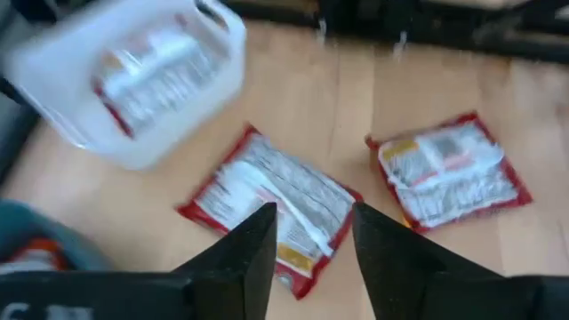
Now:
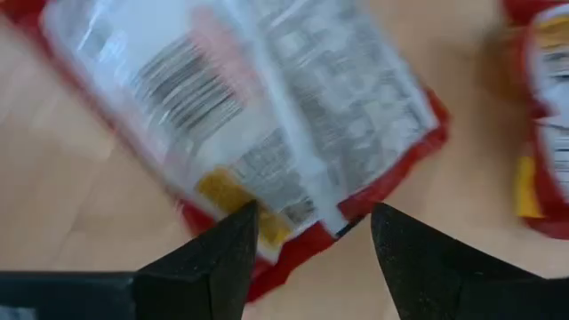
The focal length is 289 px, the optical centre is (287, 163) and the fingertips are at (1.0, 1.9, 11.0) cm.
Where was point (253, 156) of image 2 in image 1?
[290, 234]
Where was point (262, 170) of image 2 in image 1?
[295, 239]
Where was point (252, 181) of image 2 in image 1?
[290, 247]
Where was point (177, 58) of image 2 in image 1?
[254, 206]
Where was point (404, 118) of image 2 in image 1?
[340, 202]
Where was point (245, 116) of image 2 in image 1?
[284, 220]
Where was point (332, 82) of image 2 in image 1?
[309, 198]
